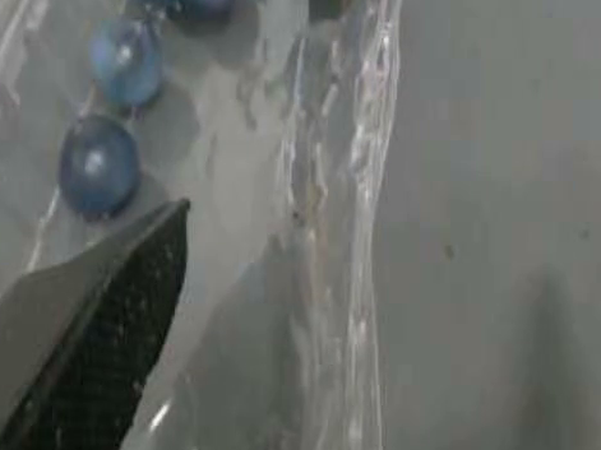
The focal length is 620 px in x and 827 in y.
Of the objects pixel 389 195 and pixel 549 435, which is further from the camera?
pixel 389 195

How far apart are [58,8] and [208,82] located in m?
0.053

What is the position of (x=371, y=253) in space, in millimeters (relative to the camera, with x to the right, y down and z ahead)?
(19, 6, 163)

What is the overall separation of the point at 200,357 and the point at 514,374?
0.076 meters

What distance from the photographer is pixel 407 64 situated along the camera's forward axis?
0.633 feet

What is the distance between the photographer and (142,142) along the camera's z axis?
180 mm

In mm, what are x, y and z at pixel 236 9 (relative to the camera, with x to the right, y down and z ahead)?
(-20, -52, 202)

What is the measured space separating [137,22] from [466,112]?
0.098m

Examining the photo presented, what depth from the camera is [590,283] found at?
158 mm

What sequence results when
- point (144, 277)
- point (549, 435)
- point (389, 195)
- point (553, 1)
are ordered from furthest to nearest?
point (553, 1)
point (389, 195)
point (549, 435)
point (144, 277)

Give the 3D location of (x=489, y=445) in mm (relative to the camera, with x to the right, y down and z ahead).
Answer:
(44, 39, 141)

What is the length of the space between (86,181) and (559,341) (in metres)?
0.123

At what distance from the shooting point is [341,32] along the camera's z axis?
19.9 centimetres

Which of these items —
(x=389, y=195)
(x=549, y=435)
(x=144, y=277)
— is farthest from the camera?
(x=389, y=195)

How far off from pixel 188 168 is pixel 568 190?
0.108 m

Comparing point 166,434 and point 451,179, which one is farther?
point 451,179

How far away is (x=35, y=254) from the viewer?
165 millimetres

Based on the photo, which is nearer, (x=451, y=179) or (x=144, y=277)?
(x=144, y=277)

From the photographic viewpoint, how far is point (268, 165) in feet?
0.578

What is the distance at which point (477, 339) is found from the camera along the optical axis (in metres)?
0.152

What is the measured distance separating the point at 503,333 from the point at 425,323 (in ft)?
0.065

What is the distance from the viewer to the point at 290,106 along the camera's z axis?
0.608 feet

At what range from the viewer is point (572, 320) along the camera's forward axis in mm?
154
